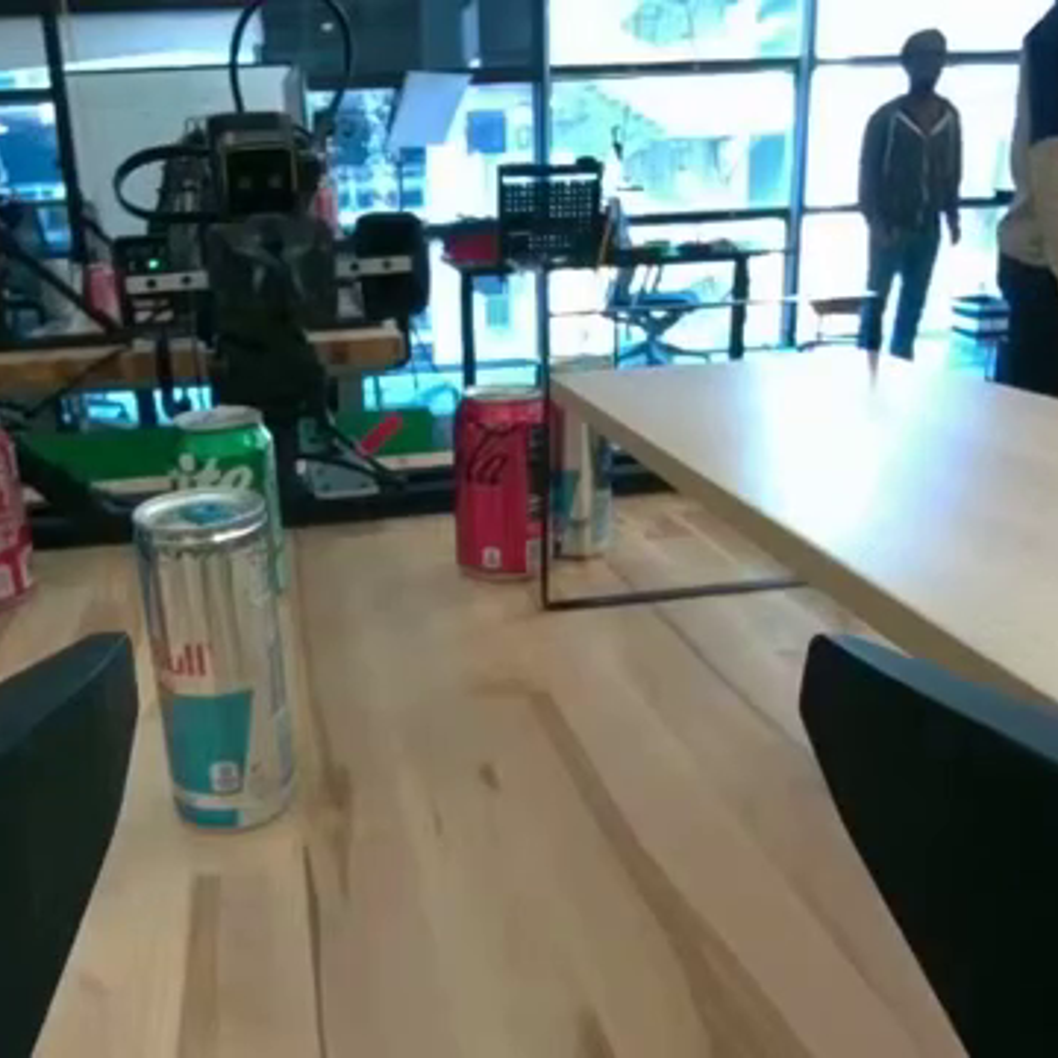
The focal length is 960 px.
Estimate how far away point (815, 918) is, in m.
0.34
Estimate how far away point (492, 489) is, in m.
0.61
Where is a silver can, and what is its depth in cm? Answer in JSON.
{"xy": [204, 530], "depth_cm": 35.9}
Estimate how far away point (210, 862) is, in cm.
38.1
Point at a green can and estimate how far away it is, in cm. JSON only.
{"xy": [227, 459], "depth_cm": 56.8}
